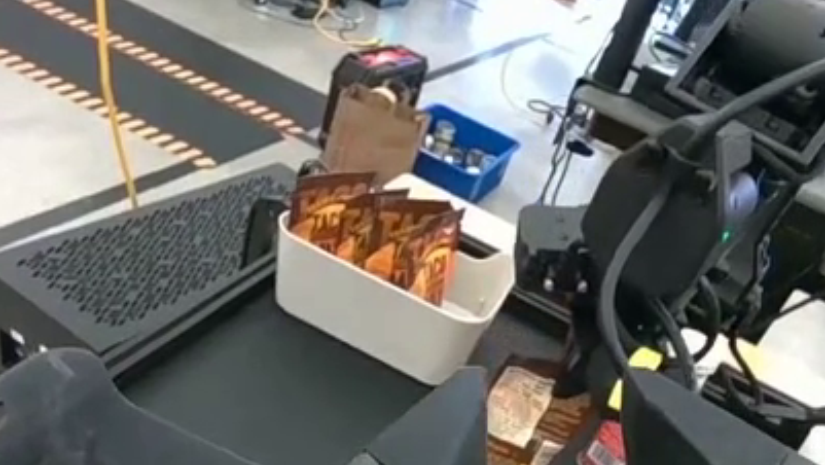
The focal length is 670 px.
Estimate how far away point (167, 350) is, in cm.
49.9
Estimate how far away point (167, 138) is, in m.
2.494
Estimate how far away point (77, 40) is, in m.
2.932
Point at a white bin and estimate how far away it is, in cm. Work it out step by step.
Position in the image: (422, 336)
Endpoints: (276, 283), (489, 322)
Span in pixels = √((489 − 276)² + (322 − 283)²) = 217 px
Physical span ≈ 18.6 cm
Distance from the camera = focal length × physical span / span in pixels = 670 × 18.6 / 217 = 57.4 cm
